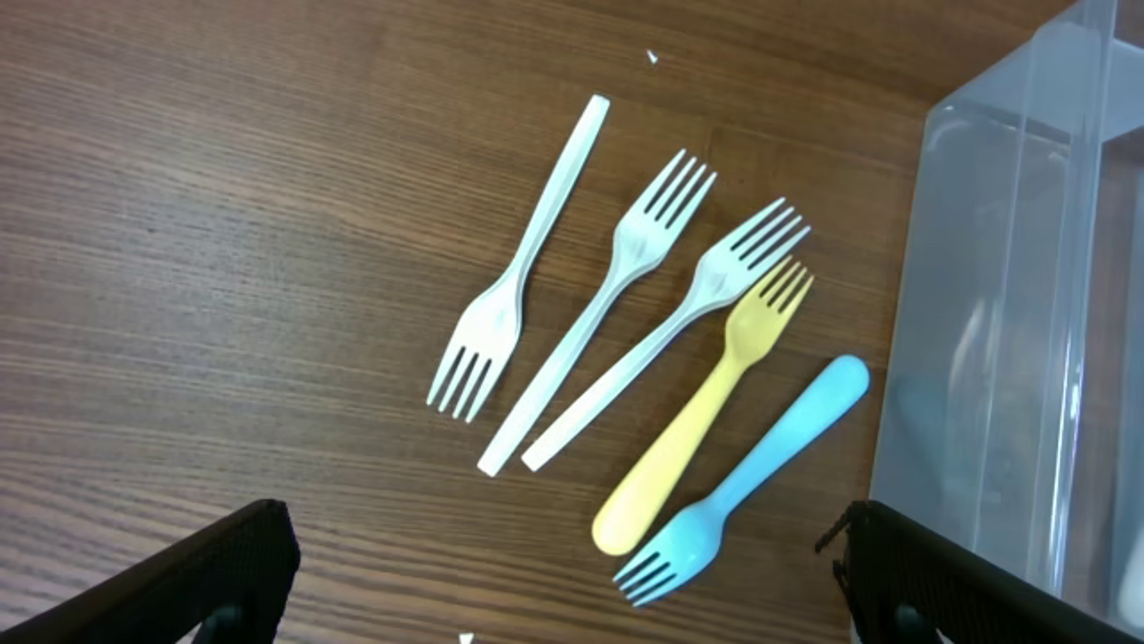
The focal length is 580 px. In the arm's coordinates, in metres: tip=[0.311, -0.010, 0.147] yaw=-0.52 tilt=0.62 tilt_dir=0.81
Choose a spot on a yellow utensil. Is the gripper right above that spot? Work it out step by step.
Yellow utensil: at (764, 310)
Spot straight below the gripper: (506, 455)
Gap right in the image ≈ 0.121 m
Gap up in the image ≈ 0.067 m
Image right, in the arm's axes = (cos(yaw), sin(yaw)) = (cos(-0.52), sin(-0.52)) = (0.868, -0.497)
Image up, in the arm's axes = (-sin(yaw), cos(yaw)) = (0.497, 0.868)
Move = gap right · image right + gap up · image up = 0.121 · (0.868, -0.497) + 0.067 · (0.497, 0.868) = (0.138, -0.002) m
New position = tip + move = (0.311, -0.010) + (0.138, -0.002) = (0.449, -0.012) m
Distance to move = √(0.138² + (-0.002)²) = 0.138 m
Lined up (within 0.02 m)? 0.138 ≥ 0.02, so no
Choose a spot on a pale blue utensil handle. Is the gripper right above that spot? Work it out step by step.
Pale blue utensil handle: at (841, 385)
Spot straight below the gripper: (506, 455)
Gap right in the image ≈ 0.158 m
Gap up in the image ≈ 0.032 m
Image right, in the arm's axes = (cos(yaw), sin(yaw)) = (cos(-0.52), sin(-0.52)) = (0.868, -0.497)
Image up, in the arm's axes = (-sin(yaw), cos(yaw)) = (0.497, 0.868)
Move = gap right · image right + gap up · image up = 0.158 · (0.868, -0.497) + 0.032 · (0.497, 0.868) = (0.153, -0.051) m
New position = tip + move = (0.311, -0.010) + (0.153, -0.051) = (0.464, -0.061) m
Distance to move = √(0.153² + (-0.051)²) = 0.161 m
Lined up (within 0.02 m)? 0.161 ≥ 0.02, so no
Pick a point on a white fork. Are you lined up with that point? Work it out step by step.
White fork: at (649, 229)
Spot straight below the gripper: (506, 455)
Gap right in the image ≈ 0.064 m
Gap up in the image ≈ 0.103 m
Image right, in the arm's axes = (cos(yaw), sin(yaw)) = (cos(-0.52), sin(-0.52)) = (0.868, -0.497)
Image up, in the arm's axes = (-sin(yaw), cos(yaw)) = (0.497, 0.868)
Move = gap right · image right + gap up · image up = 0.064 · (0.868, -0.497) + 0.103 · (0.497, 0.868) = (0.107, 0.058) m
New position = tip + move = (0.311, -0.010) + (0.107, 0.058) = (0.418, 0.048) m
Distance to move = √(0.107² + 0.058²) = 0.122 m
Lined up (within 0.02 m)? 0.122 ≥ 0.02, so no
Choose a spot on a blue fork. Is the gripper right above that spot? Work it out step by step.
Blue fork: at (681, 548)
Spot straight below the gripper: (506, 455)
Gap right in the image ≈ 0.075 m
Gap up in the image ≈ -0.039 m
Image right, in the arm's axes = (cos(yaw), sin(yaw)) = (cos(-0.52), sin(-0.52)) = (0.868, -0.497)
Image up, in the arm's axes = (-sin(yaw), cos(yaw)) = (0.497, 0.868)
Move = gap right · image right + gap up · image up = 0.075 · (0.868, -0.497) + (-0.039) · (0.497, 0.868) = (0.046, -0.071) m
New position = tip + move = (0.311, -0.010) + (0.046, -0.071) = (0.357, -0.081) m
Distance to move = √(0.046² + (-0.071)²) = 0.085 m
Lined up (within 0.02 m)? 0.085 ≥ 0.02, so no
